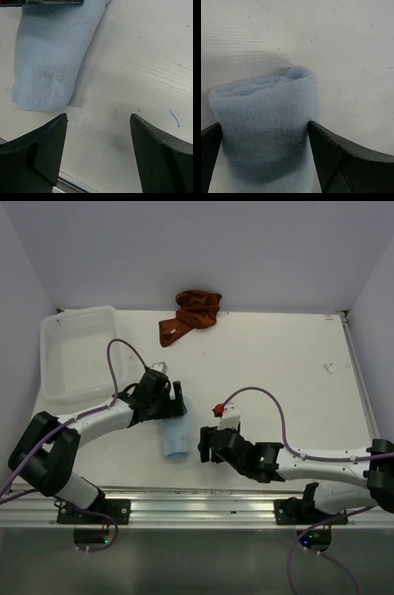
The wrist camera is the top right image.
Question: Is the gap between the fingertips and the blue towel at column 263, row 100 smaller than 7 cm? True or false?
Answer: true

